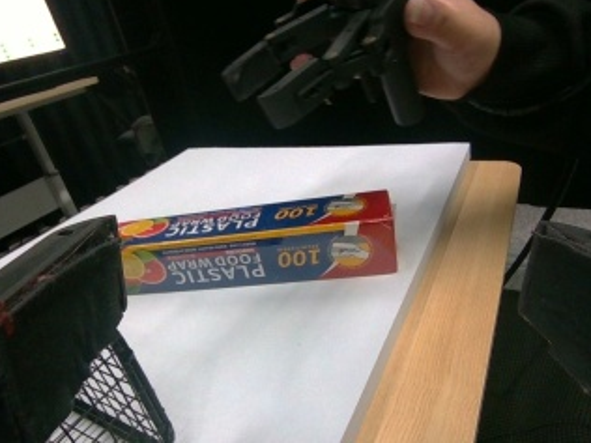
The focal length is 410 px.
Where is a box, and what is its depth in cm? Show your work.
Position in the image: (262, 247)
Endpoints: (255, 206), (261, 282)
Size in the image = √((261 - 255)² + (282 - 206)²) = 76 px
True size ≈ 6.8 cm
Distance from the camera = focal length · true size / size in the image = 410 · 6.8 / 76 = 36.7 cm
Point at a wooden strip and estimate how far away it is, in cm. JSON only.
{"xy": [438, 303], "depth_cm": 30.3}
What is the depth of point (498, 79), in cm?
29.9
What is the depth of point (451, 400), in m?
0.23
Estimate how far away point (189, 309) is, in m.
0.35
